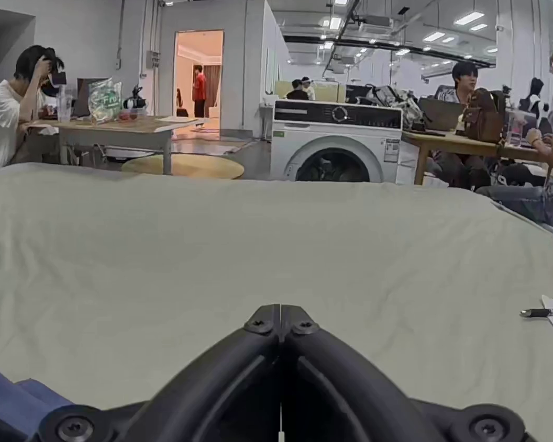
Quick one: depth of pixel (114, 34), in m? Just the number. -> 4.69
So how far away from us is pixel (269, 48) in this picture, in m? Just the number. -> 5.93
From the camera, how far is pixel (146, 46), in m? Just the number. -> 5.04
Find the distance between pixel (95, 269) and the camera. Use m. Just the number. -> 0.42
